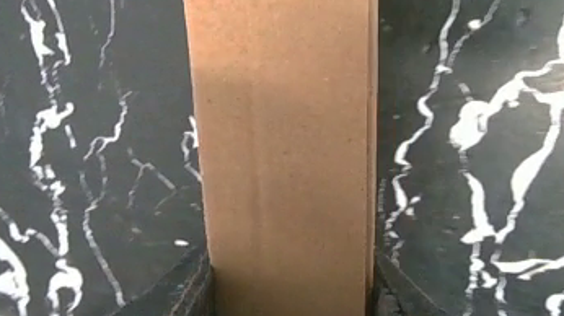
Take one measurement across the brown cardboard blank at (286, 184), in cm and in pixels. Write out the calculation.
Actual span ≈ 3.0 cm
Endpoints: (204, 191), (371, 178)
Apparent span = √((371 − 204)² + (191 − 178)²) = 168 px
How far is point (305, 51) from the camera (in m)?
0.10
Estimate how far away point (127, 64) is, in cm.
28.0
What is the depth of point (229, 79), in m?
0.10
